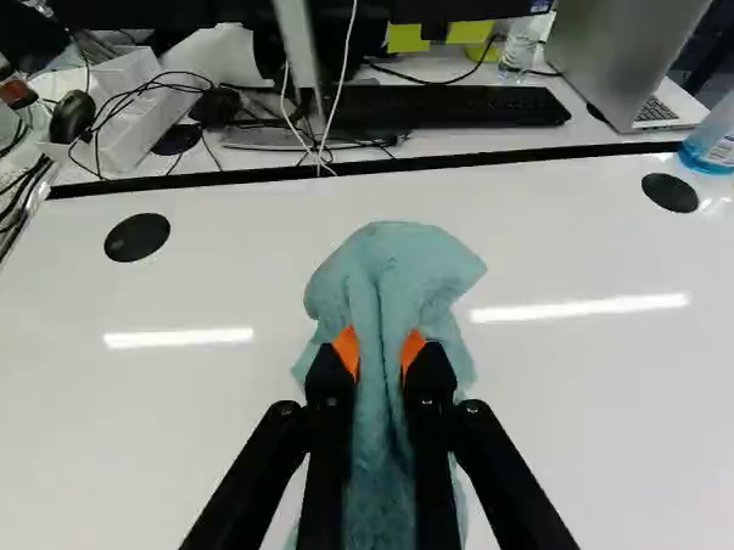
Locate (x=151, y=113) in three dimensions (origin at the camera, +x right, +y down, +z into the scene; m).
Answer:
(-0.367, -0.275, 0.514)

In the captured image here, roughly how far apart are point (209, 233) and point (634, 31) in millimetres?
747

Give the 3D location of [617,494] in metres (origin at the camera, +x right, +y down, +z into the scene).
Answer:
(0.238, 0.208, 0.250)

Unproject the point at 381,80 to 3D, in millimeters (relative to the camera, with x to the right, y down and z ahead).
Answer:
(32, -414, 631)

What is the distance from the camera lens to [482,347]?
1.082 ft

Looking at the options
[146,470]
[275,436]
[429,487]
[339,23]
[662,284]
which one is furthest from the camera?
[339,23]

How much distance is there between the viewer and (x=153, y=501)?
10.40 inches

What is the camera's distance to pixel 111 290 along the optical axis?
1.269 feet

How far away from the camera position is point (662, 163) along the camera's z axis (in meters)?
0.486

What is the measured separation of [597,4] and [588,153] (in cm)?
27.1

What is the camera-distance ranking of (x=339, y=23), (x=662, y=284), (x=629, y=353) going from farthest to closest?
(x=339, y=23) → (x=662, y=284) → (x=629, y=353)

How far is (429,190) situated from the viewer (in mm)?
467

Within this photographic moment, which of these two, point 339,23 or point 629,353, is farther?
point 339,23

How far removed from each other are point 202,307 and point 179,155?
0.312 m

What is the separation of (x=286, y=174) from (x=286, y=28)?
0.631ft

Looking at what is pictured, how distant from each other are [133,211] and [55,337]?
204 millimetres

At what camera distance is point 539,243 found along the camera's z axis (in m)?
0.406

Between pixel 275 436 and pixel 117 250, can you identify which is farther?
pixel 117 250

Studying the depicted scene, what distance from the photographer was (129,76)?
51.9 centimetres

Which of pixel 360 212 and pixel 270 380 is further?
pixel 360 212

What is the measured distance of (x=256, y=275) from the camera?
1.286ft

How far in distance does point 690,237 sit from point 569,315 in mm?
260

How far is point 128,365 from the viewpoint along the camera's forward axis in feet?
1.093
